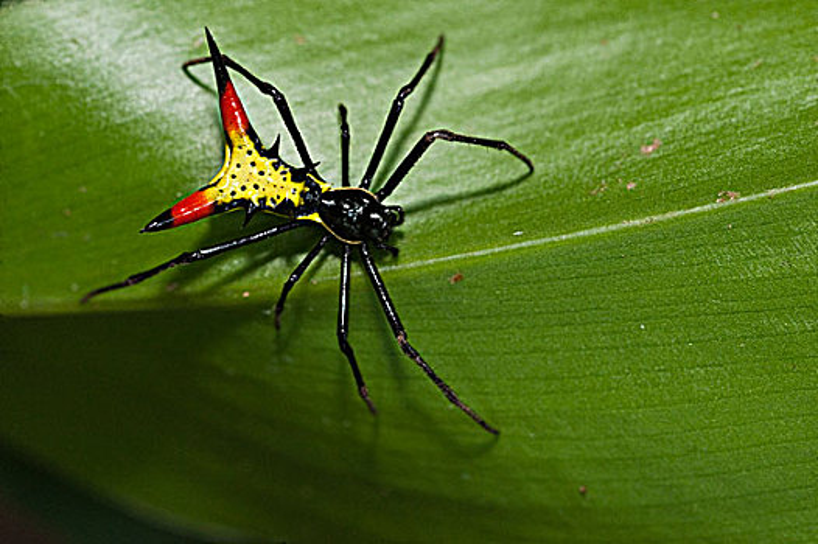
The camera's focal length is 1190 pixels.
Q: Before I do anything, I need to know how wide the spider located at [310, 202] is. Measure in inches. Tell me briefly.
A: The real width of the spider located at [310, 202] is roughly 0.7 in.
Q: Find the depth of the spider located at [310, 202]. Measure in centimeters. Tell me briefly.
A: The distance from the camera to the spider located at [310, 202] is 5.1 cm.
